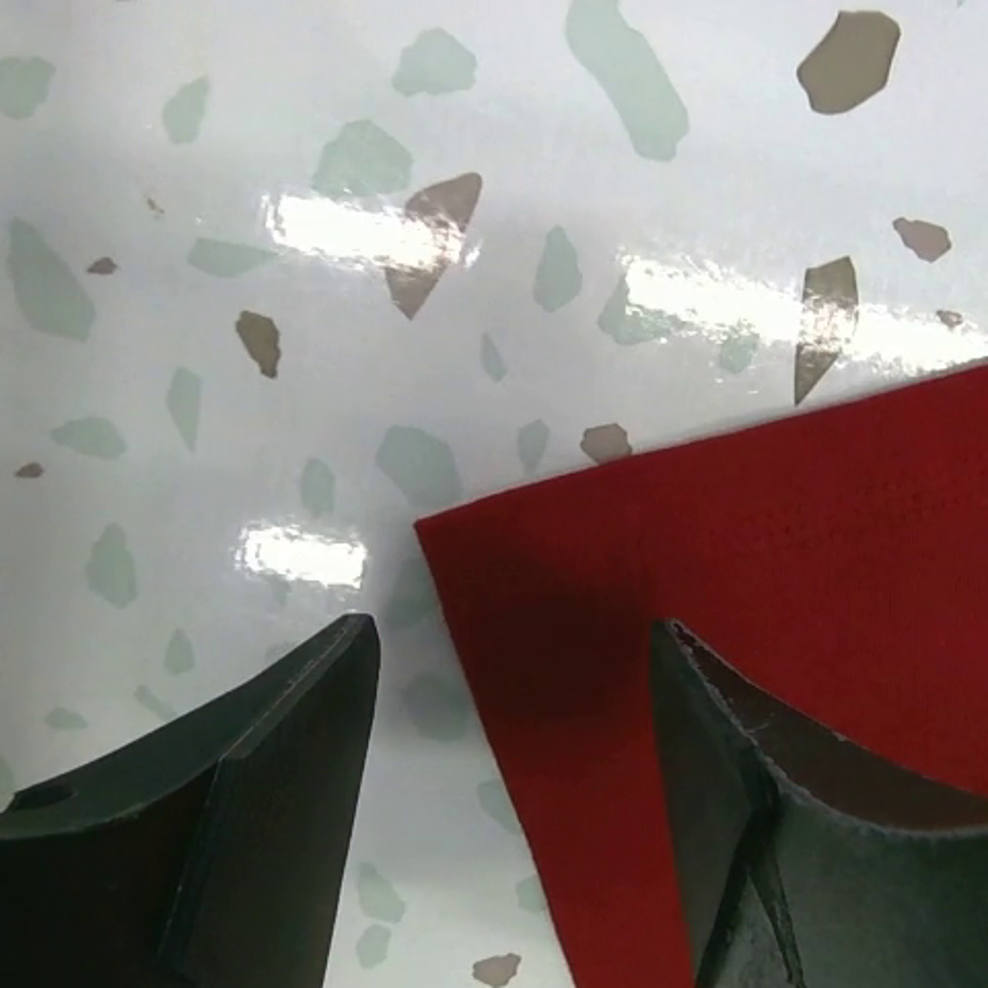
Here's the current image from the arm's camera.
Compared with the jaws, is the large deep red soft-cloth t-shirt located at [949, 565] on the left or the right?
right
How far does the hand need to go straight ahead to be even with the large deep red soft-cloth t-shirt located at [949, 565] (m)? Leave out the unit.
0.013
